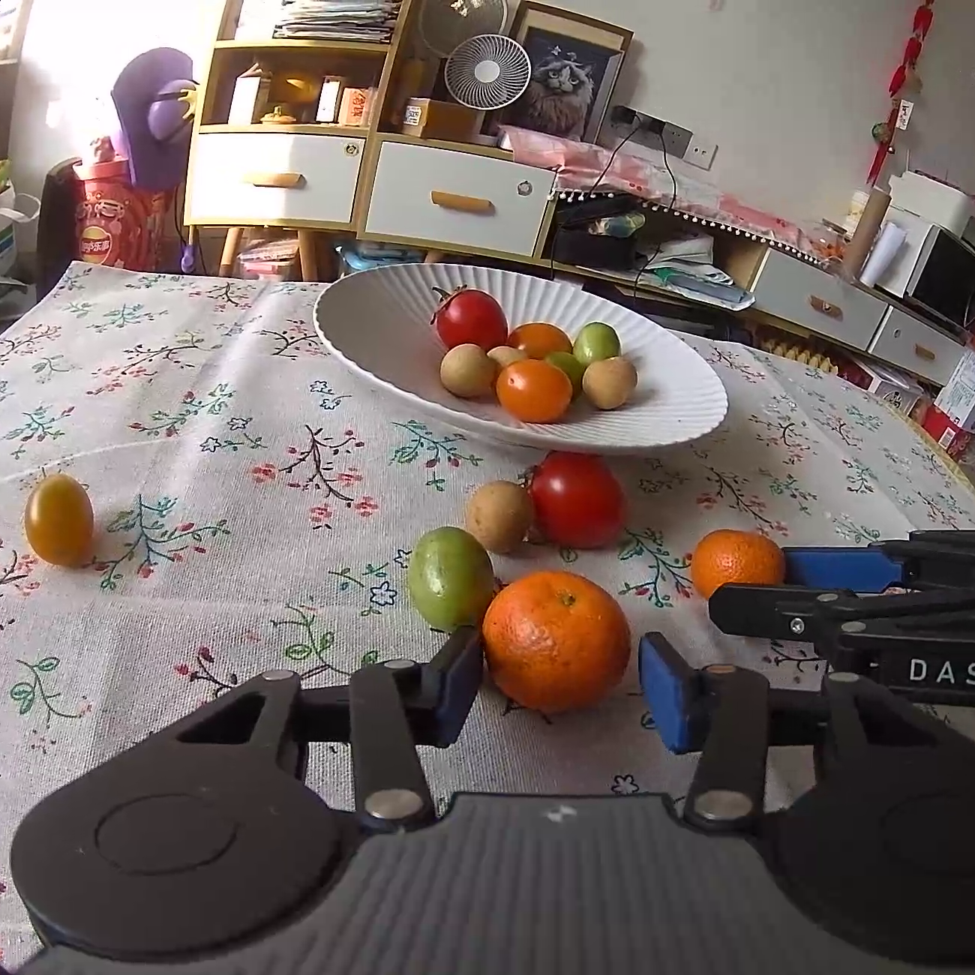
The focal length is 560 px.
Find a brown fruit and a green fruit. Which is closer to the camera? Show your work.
Brown fruit: at (499, 517), depth ≈ 19.4 cm
Green fruit: at (451, 577), depth ≈ 16.2 cm
Compare the depths: 16.2 < 19.4
Answer: green fruit
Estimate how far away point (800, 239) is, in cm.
118.8
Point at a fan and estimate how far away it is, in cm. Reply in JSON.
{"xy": [487, 72], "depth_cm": 89.2}
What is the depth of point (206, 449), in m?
0.195
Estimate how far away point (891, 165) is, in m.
1.260
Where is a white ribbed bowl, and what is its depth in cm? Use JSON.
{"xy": [397, 316], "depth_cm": 28.0}
